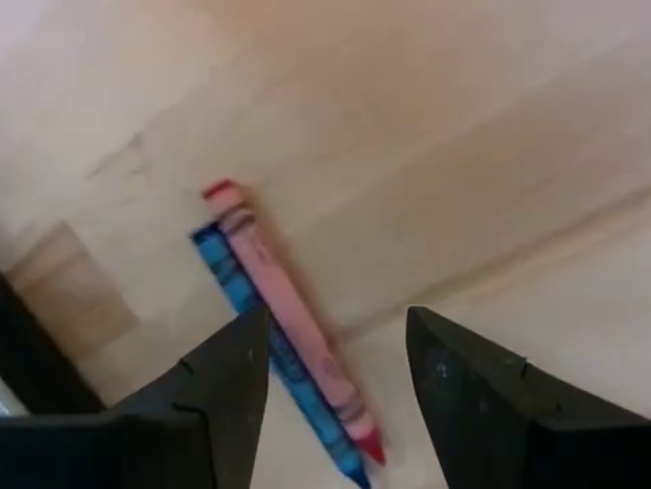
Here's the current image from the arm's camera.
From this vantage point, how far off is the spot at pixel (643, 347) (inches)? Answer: Around 4.3 in
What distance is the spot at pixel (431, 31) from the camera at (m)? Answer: Around 0.096 m
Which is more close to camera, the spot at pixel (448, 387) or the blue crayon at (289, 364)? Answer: The spot at pixel (448, 387)
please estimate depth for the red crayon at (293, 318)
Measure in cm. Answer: Around 12.0 cm
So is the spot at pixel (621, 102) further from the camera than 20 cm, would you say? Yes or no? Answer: No
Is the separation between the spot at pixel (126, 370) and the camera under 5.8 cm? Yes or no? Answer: No
